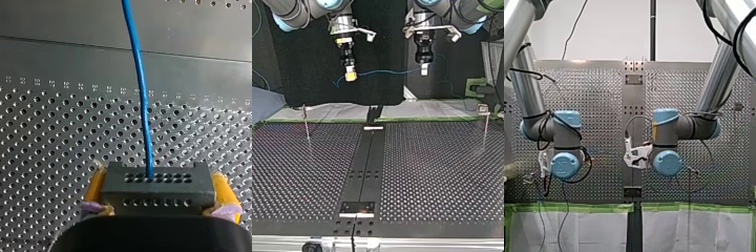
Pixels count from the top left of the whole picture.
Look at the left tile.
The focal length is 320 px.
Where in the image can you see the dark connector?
(178, 188)

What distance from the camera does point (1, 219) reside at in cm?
52.8

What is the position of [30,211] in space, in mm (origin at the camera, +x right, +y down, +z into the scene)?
(-151, 137, 518)

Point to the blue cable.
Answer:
[141,94]

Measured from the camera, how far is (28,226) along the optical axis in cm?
52.6

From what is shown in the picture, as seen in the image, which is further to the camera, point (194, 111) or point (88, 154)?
point (88, 154)

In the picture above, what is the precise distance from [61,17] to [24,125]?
16.4cm

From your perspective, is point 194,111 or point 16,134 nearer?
point 194,111

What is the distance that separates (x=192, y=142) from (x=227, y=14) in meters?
0.183

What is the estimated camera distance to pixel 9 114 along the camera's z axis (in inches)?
18.69

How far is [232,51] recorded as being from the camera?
42.4cm

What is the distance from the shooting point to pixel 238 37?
1.371ft

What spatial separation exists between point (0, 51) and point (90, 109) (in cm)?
14.2

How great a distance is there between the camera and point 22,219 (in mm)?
524

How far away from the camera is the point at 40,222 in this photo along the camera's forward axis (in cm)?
52.4

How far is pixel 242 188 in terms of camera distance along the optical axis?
1.574 feet

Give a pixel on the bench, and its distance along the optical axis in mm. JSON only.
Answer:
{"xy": [10, 158], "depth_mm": 494}

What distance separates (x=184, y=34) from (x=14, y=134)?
28.4cm

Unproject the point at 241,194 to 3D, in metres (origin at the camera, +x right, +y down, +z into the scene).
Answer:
(0.181, 0.109, 0.484)
